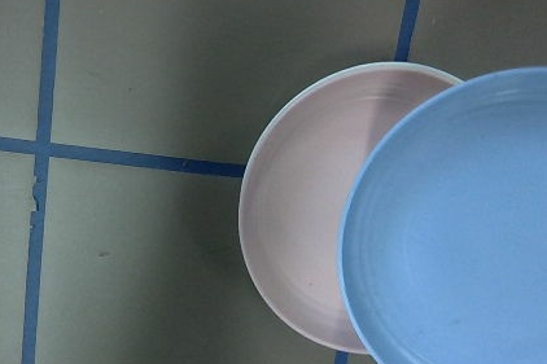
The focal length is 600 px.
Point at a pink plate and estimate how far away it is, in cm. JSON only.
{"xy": [307, 158], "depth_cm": 42.6}
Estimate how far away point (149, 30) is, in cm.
41.3
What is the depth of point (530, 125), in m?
0.34
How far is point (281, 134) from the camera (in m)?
0.41
